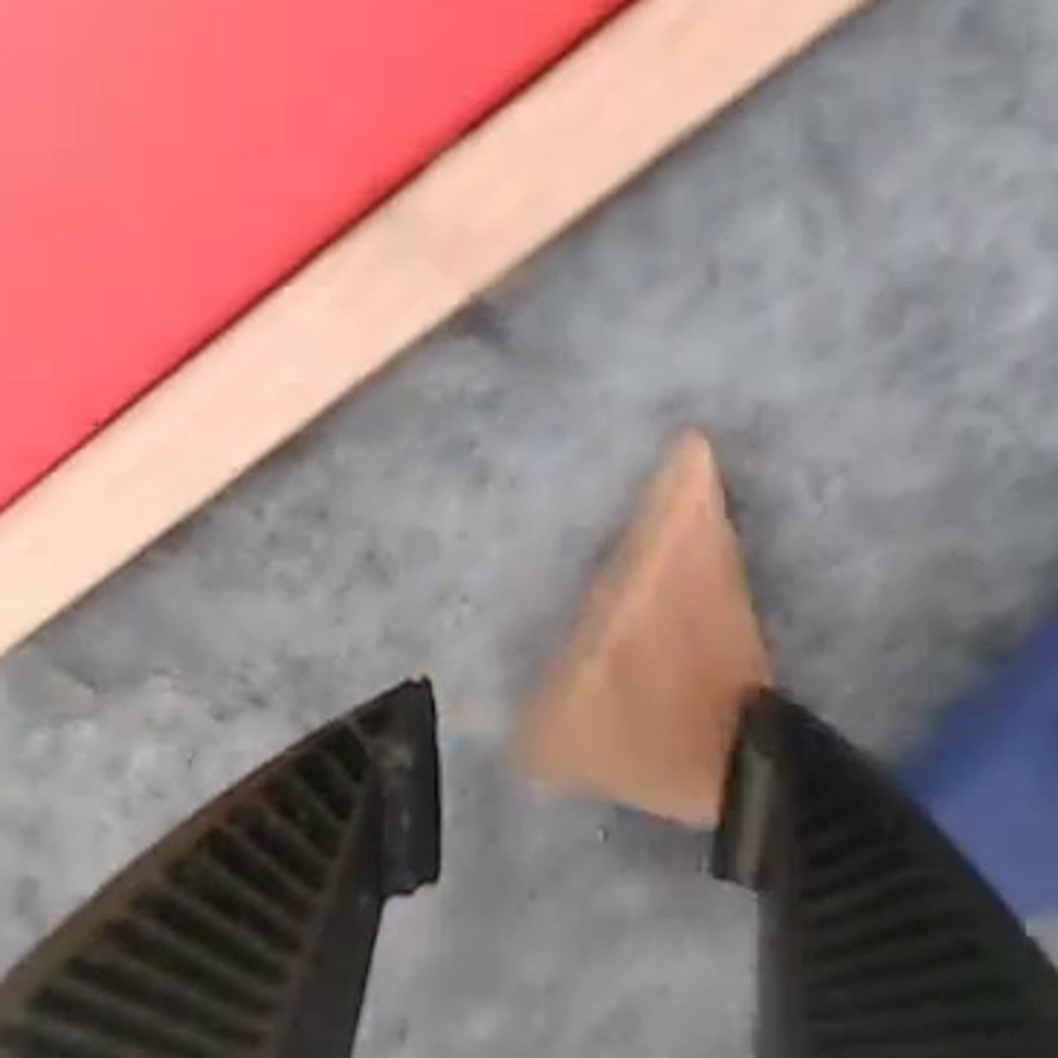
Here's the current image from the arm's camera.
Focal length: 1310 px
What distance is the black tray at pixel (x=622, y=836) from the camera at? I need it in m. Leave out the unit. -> not in the image
